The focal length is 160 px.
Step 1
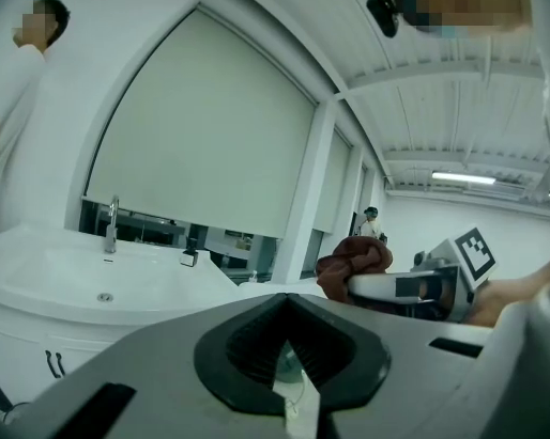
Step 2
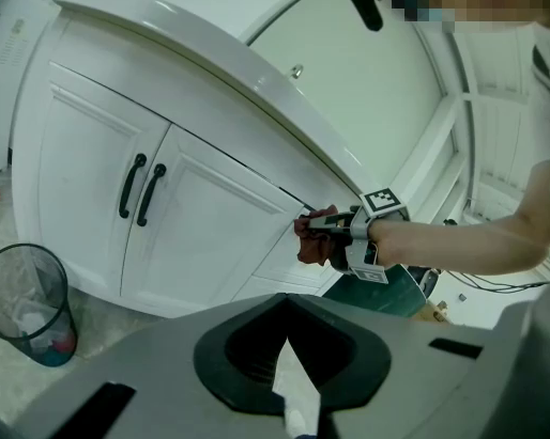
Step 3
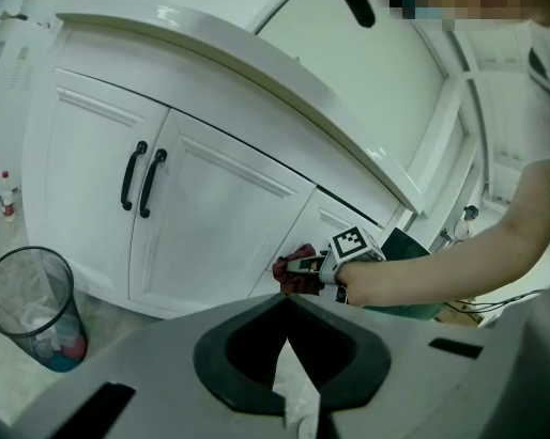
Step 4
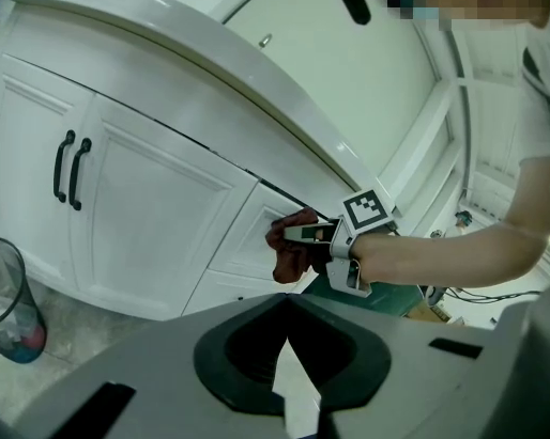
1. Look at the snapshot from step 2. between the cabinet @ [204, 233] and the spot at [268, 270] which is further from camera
The spot at [268, 270]
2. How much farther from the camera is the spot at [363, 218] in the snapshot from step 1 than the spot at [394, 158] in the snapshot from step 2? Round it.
1.1 metres
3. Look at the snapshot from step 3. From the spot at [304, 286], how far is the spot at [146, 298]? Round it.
0.4 metres
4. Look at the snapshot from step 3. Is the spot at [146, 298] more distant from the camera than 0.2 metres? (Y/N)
Y
